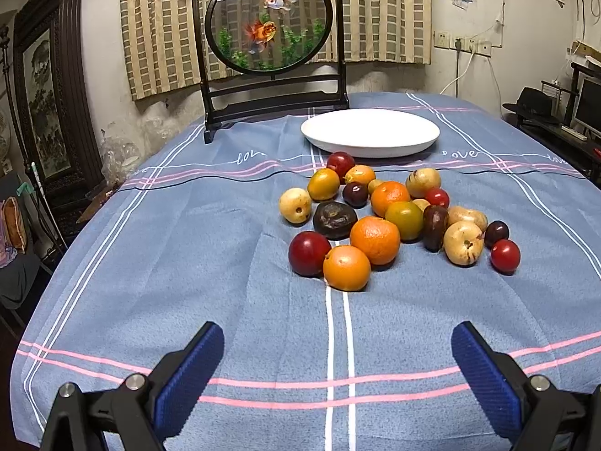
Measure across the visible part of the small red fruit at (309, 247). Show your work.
Physical size: about 3.9 cm
Edge pixels: (299, 275), (315, 232)
Size in the image = sqrt((315 - 299)^2 + (275 - 232)^2) = 46 px
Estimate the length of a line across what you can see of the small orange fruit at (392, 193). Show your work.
Physical size: about 4.4 cm
Edge pixels: (372, 206), (405, 186)
Size in the image = sqrt((405 - 372)^2 + (206 - 186)^2) = 39 px
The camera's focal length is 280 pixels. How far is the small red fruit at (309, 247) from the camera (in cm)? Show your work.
Distance from the camera = focal length * physical size / size in the image = 280 * 3.9 / 46 = 23.7 cm
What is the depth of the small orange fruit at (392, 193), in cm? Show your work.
Distance from the camera = focal length * physical size / size in the image = 280 * 4.4 / 39 = 31.6 cm
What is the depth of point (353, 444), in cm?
12.7
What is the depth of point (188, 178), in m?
0.407
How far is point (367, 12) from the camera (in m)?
0.921
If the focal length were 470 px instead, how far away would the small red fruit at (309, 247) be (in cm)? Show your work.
Distance from the camera = focal length * physical size / size in the image = 470 * 3.9 / 46 = 39.8 cm
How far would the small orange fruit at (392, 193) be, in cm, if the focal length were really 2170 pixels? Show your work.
Distance from the camera = focal length * physical size / size in the image = 2170 * 4.4 / 39 = 244.8 cm
